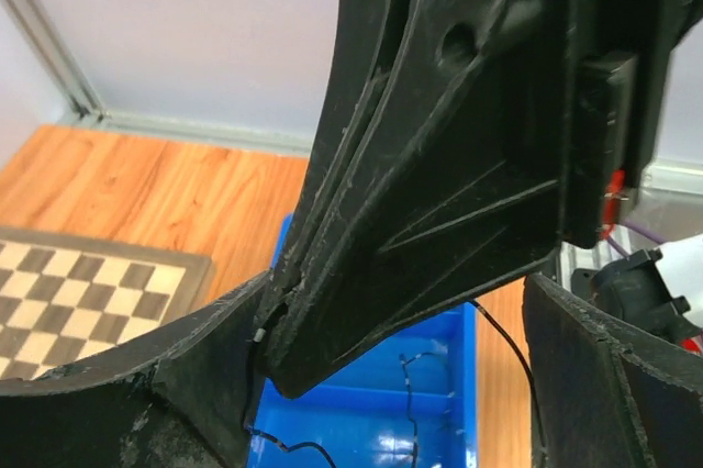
Would lining up on the blue bin seen at (346, 415) mean heading right? no
From this vantage point, how far off is the blue bin seen at (346, 415)? approx. 457 millimetres
